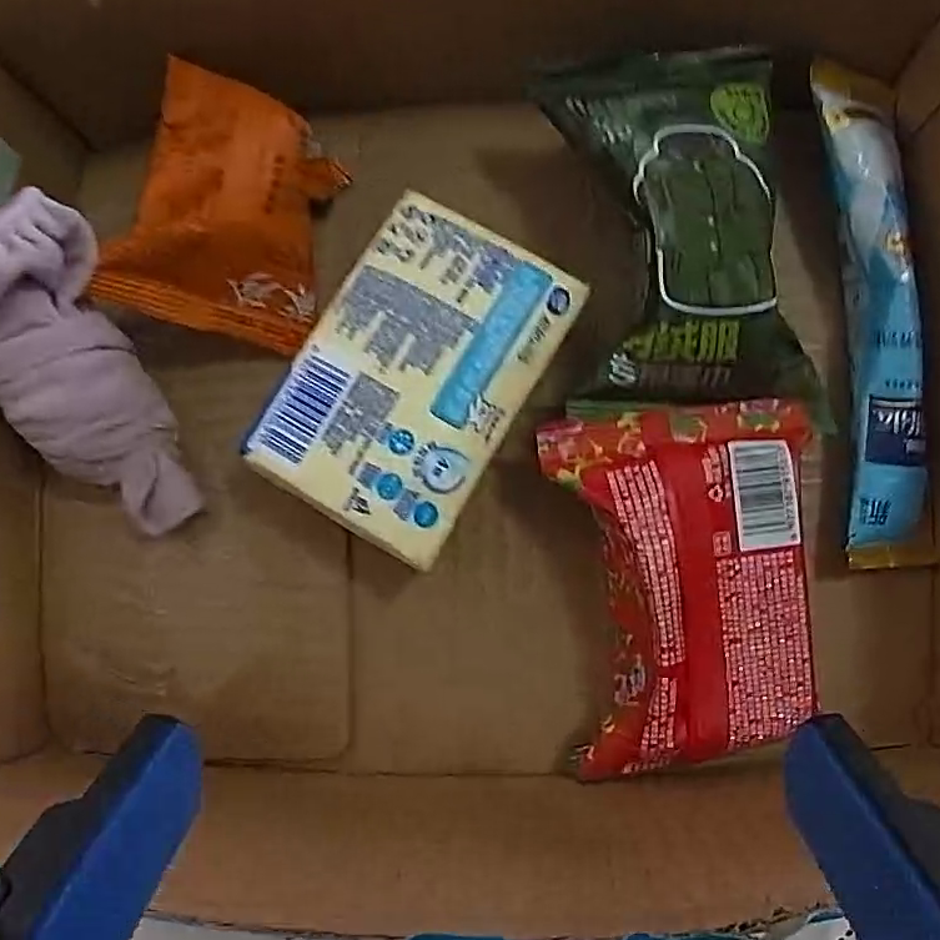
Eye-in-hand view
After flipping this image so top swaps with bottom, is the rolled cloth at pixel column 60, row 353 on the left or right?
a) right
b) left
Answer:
b
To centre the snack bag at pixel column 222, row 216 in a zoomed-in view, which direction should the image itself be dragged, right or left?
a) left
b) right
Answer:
b
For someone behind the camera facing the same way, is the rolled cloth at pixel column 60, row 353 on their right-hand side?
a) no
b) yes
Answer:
a
